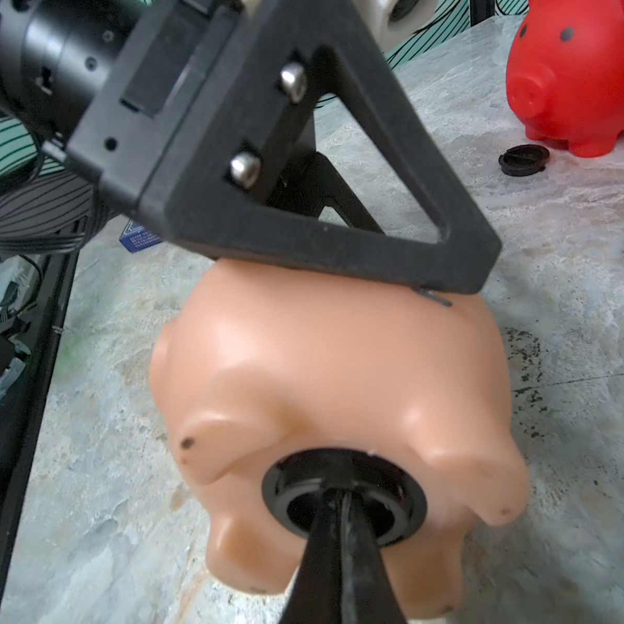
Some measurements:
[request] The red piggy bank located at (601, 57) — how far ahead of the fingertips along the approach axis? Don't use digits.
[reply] nineteen centimetres
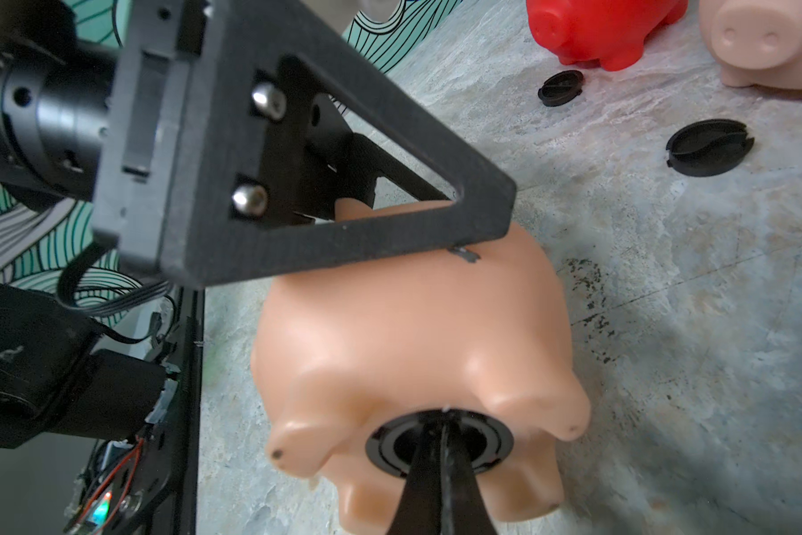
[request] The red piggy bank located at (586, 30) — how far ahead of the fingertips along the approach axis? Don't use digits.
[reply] nineteen centimetres
